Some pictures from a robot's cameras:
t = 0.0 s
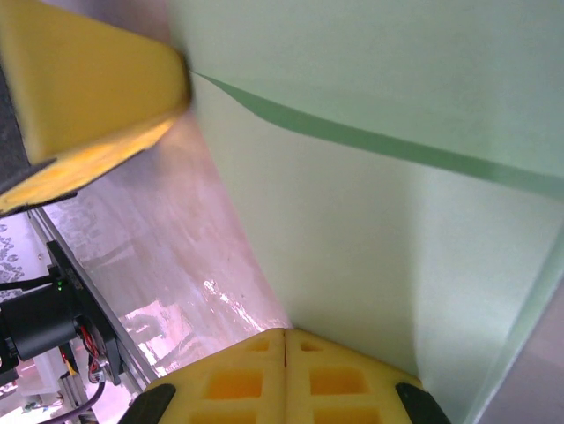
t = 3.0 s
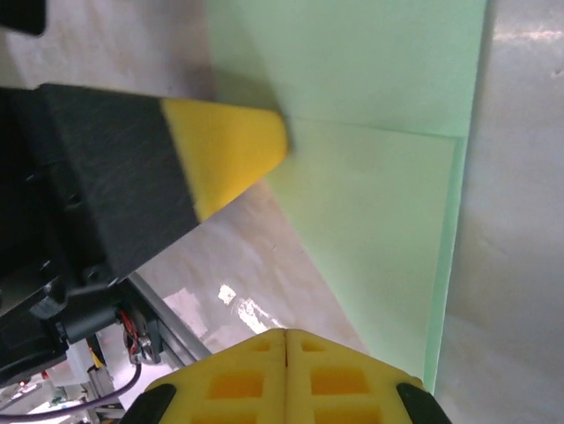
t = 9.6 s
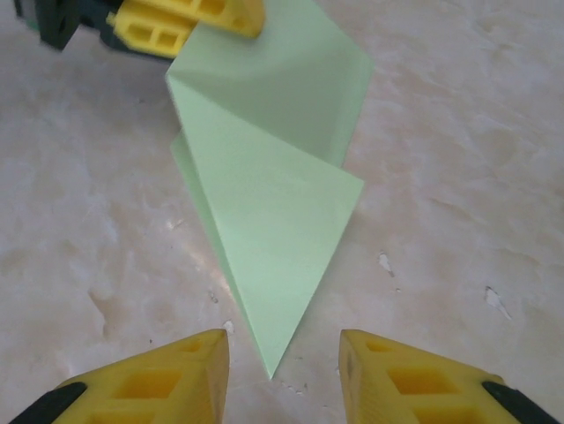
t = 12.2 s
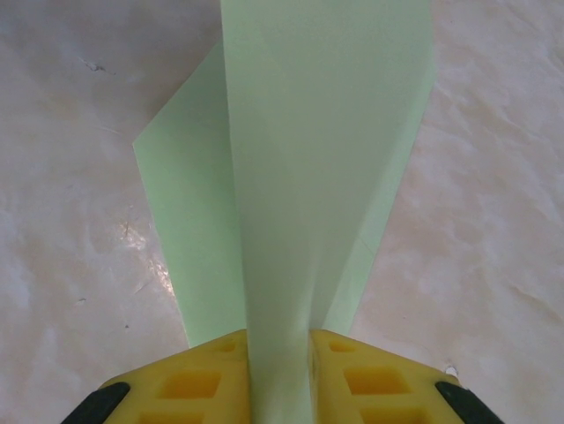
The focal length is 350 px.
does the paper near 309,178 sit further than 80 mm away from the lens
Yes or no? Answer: Yes.
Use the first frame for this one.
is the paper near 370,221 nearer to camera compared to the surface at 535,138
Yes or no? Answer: No.
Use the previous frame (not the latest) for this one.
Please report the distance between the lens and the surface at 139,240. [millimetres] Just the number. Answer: 182
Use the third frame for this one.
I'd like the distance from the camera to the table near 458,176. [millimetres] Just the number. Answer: 187
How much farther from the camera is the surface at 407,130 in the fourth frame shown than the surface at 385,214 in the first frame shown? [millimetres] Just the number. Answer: 91
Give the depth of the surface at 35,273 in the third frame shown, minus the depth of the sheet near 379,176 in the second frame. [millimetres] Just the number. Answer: 79
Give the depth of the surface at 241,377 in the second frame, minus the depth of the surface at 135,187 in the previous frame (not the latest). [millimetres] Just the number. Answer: -124
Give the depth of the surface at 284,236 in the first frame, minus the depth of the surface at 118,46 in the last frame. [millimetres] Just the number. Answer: -63
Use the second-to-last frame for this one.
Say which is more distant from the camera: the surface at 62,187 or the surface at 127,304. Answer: surface at 62,187
